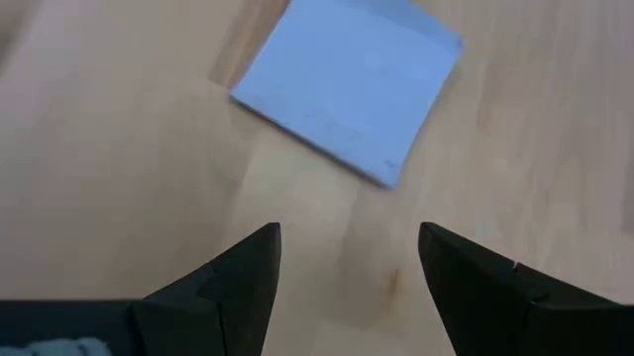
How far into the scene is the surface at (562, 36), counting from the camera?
Roughly 17.6 cm.
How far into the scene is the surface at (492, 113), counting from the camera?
Roughly 16.0 cm.
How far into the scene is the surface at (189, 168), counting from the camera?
Roughly 12.8 cm.
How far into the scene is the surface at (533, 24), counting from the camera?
Roughly 17.4 cm.
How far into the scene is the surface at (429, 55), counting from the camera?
Roughly 14.9 cm.
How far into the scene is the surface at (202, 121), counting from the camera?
Roughly 13.2 cm.
